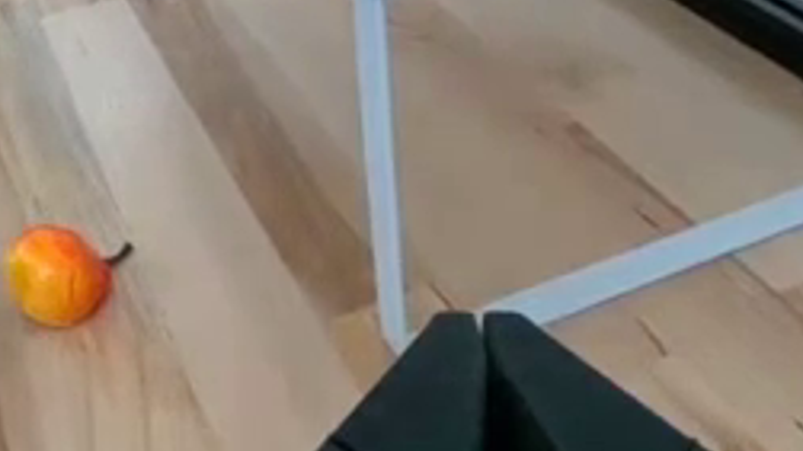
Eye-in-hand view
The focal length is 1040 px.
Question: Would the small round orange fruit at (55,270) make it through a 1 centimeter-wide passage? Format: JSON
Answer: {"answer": false}

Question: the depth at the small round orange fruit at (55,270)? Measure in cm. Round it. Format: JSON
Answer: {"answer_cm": 33}

